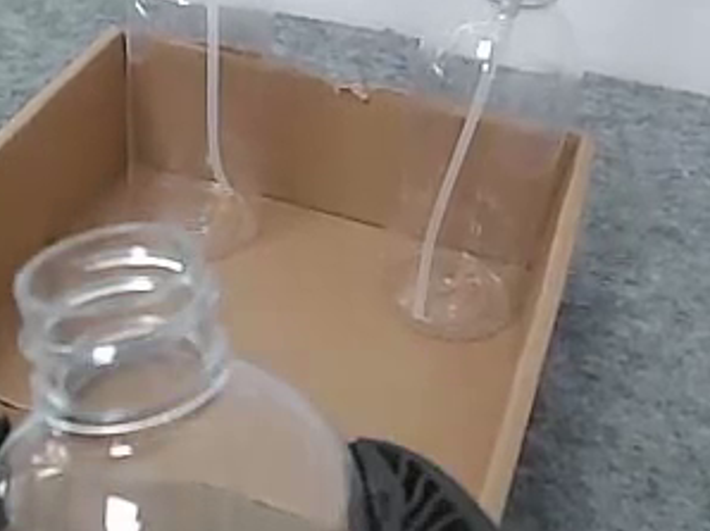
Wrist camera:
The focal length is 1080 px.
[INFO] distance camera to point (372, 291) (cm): 38.0
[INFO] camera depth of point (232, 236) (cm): 39.4
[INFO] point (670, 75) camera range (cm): 52.5
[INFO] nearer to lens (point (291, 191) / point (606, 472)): point (606, 472)
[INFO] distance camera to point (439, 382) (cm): 35.6
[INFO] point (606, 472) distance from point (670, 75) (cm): 25.1
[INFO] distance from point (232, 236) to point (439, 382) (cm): 9.4
